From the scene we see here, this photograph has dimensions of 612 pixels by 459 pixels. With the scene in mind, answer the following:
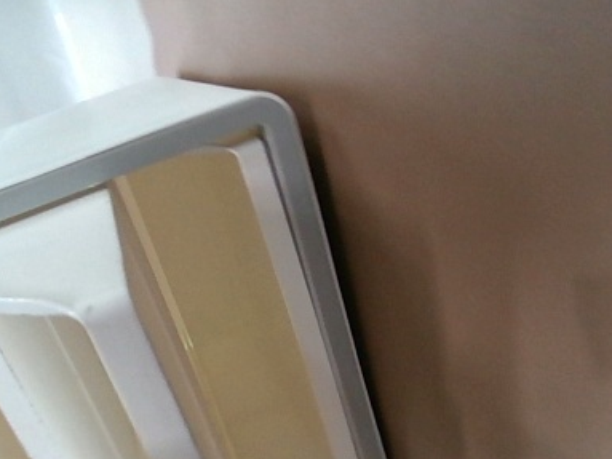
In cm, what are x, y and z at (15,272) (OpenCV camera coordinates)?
(-9.5, 1.4, 19.6)

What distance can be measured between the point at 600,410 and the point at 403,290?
0.096 meters

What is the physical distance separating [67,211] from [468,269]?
15.0cm

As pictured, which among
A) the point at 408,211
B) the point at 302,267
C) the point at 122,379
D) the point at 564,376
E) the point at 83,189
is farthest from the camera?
the point at 302,267

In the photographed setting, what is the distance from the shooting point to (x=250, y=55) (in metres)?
0.319

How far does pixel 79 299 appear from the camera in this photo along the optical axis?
171 millimetres

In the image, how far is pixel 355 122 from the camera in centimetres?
22.0

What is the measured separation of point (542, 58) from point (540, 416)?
3.69 inches

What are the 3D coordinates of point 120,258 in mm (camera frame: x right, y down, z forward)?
(-58, 9, 192)

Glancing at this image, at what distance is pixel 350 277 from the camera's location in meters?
0.283

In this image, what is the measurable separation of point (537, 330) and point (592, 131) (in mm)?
56

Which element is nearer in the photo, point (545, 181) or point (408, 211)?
point (545, 181)

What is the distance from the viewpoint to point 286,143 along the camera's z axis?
25.7 cm

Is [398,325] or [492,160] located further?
[398,325]

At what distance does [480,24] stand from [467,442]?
0.144 m

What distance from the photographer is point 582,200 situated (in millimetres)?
124

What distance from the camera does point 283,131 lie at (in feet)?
0.839

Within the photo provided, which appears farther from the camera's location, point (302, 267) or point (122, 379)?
point (302, 267)

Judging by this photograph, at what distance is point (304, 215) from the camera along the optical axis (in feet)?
0.878

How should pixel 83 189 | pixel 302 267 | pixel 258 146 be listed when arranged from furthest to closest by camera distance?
pixel 302 267, pixel 258 146, pixel 83 189

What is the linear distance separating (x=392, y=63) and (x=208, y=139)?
0.092m

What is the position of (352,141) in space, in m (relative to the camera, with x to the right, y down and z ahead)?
(0.016, -0.031, 0.227)

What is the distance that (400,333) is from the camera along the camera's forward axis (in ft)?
0.811
